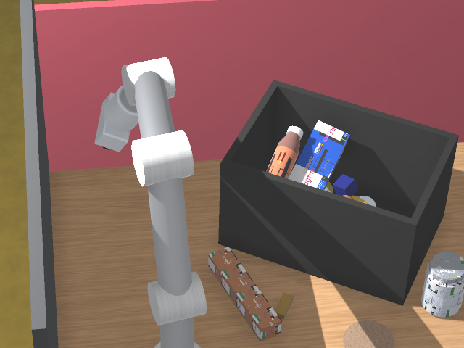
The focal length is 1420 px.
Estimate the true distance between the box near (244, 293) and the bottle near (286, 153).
27 cm

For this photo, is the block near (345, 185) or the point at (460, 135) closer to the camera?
the block near (345, 185)

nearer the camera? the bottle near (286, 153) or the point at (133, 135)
the bottle near (286, 153)

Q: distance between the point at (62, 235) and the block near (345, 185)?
57 cm

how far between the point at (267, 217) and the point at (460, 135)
79 cm

